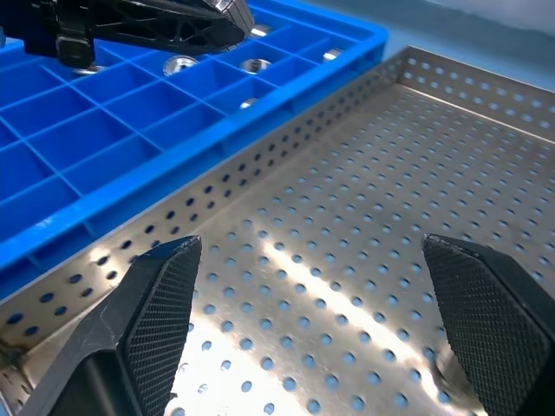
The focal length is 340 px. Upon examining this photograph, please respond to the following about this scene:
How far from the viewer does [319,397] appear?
7.13 inches

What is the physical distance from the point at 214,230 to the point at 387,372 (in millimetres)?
144

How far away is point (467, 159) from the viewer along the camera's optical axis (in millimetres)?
315

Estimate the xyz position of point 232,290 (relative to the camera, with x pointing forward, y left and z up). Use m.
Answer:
(0.219, 0.026, -0.053)

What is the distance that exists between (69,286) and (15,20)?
0.436ft

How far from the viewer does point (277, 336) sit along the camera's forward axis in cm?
20.2

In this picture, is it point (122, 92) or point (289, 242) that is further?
point (122, 92)

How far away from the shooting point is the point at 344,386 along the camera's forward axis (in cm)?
18.6

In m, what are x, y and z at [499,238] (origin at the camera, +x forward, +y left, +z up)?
(0.259, -0.172, -0.024)

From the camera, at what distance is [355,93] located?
1.094 feet

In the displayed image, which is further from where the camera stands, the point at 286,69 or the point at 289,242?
the point at 286,69

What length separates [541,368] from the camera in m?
0.061

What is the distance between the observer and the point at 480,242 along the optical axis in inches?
10.02

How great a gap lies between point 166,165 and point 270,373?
134 mm

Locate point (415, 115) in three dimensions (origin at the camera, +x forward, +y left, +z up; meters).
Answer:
(0.359, -0.149, 0.097)

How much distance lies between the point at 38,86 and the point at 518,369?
0.403 metres

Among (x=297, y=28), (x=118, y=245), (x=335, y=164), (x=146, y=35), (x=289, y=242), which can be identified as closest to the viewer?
(x=146, y=35)

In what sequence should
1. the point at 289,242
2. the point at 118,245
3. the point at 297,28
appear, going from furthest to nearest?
the point at 297,28, the point at 289,242, the point at 118,245

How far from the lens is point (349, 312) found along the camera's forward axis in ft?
0.701

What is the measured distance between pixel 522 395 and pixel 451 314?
0.084 feet

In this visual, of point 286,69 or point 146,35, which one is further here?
point 286,69

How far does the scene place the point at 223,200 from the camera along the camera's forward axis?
25.9 cm

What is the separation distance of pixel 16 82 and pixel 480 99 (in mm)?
447
